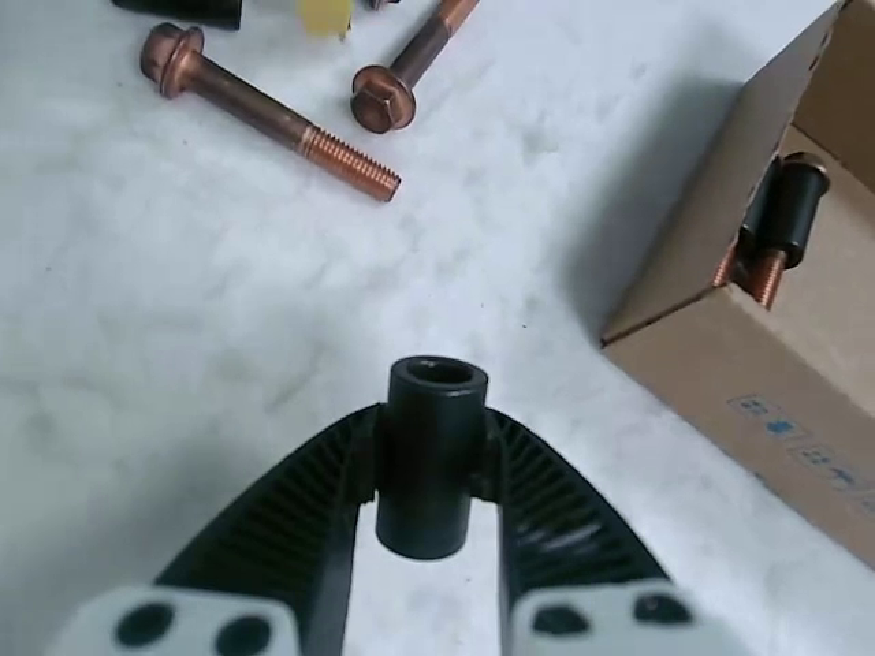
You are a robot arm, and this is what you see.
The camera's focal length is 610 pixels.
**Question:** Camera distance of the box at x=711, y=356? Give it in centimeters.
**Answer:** 15.7 cm.

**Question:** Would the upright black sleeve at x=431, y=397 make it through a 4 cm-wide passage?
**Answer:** Yes.

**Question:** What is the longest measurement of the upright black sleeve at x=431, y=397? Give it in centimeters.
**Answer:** 4.0 cm.

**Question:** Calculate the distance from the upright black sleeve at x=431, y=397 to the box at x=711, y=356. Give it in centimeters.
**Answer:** 8.4 cm.

